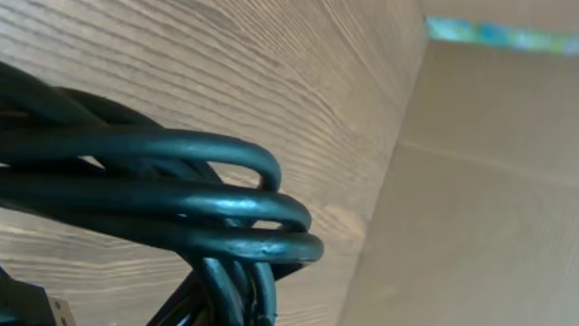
### The point at x=68, y=121 and the point at x=453, y=6: which of them is farther from the lens? Use a full sentence.
Of the point at x=68, y=121 and the point at x=453, y=6, the one farther from the camera is the point at x=453, y=6.

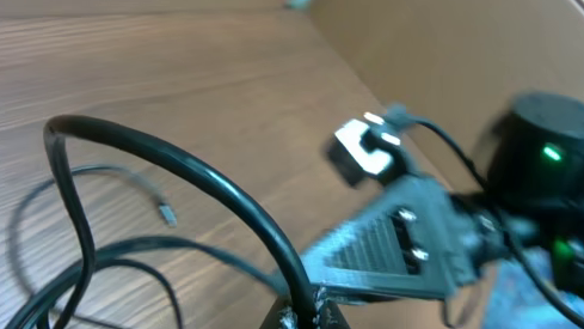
### The point at x=517, y=327 and the point at x=339, y=263: which of them is farther from the lens? Use a full sentence.
Of the point at x=517, y=327 and the point at x=339, y=263, the one farther from the camera is the point at x=517, y=327.

